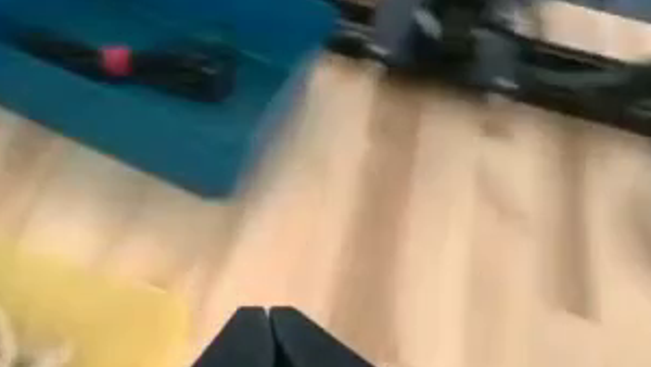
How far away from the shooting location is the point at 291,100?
535 millimetres

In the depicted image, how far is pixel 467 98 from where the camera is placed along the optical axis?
62.8 centimetres

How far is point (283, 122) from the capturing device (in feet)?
1.804

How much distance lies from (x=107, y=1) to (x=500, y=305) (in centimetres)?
41.9

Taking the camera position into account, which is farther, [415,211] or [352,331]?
[415,211]

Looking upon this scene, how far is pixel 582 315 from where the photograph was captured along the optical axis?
0.489 m

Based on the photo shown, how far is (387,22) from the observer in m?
0.638

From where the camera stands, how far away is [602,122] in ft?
2.108

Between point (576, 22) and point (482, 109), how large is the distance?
0.191 m

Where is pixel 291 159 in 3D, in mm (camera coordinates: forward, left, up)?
(531, 27, 18)

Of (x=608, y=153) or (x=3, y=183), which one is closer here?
(x=3, y=183)

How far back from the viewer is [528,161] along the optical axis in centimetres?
58.7

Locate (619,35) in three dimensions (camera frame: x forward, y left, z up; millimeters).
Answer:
(742, -279, 141)

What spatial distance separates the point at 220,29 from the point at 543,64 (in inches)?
11.18

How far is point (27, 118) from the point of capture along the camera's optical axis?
49.5cm

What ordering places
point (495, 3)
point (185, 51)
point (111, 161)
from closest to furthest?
point (111, 161), point (185, 51), point (495, 3)

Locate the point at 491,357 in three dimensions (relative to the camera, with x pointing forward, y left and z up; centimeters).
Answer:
(44.9, -10.0, -10.7)

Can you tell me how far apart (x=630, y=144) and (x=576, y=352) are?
23.3cm

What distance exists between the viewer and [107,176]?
1.569 feet

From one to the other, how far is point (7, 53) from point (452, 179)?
1.103 feet

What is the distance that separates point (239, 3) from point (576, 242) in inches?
12.44

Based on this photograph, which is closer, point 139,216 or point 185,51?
point 139,216

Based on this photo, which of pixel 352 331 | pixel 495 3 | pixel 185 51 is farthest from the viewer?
pixel 495 3
